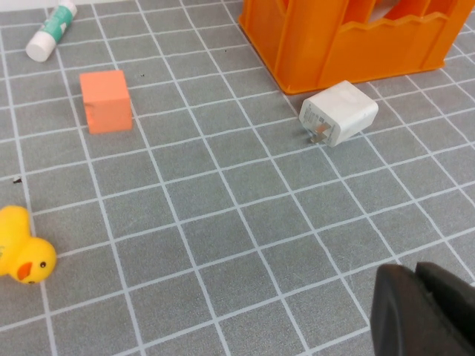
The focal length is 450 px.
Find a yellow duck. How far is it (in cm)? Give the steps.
Position in the image: (27, 256)
Endpoints: (28, 215), (28, 282)
Apparent span = 282 − 215 = 67 px
True span ≈ 4.3 cm
Distance = focal length × true span / apparent span = 450 × 4.3 / 67 = 28.9 cm
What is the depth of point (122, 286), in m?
0.304
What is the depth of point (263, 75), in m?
0.466
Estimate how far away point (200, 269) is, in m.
0.319
